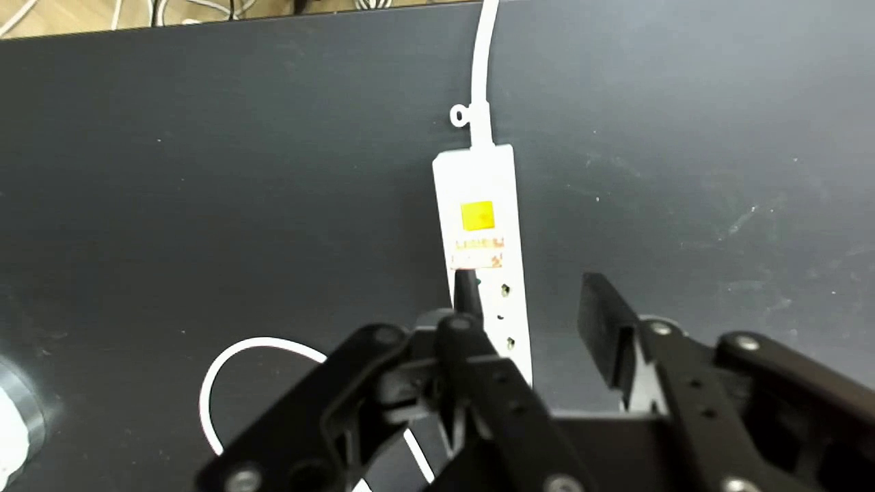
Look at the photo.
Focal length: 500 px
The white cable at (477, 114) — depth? about 31.5cm
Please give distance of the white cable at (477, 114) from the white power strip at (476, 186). about 4.5cm
